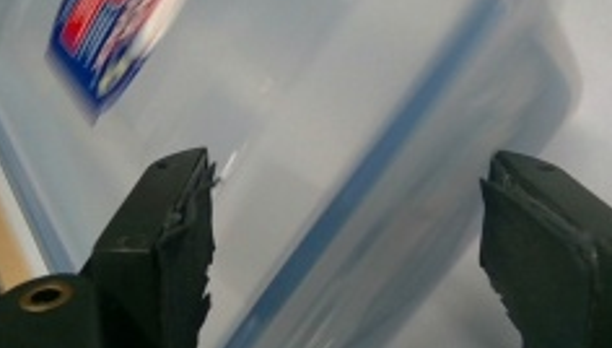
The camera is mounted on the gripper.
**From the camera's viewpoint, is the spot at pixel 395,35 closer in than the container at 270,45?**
Yep.

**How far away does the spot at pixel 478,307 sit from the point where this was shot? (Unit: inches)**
Roughly 6in.

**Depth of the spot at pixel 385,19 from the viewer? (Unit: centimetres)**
19cm from the camera.

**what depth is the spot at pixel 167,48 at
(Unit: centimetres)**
Looks like 25cm.

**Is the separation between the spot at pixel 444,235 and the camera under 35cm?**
Yep.

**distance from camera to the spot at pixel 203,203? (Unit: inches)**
About 4in from the camera.

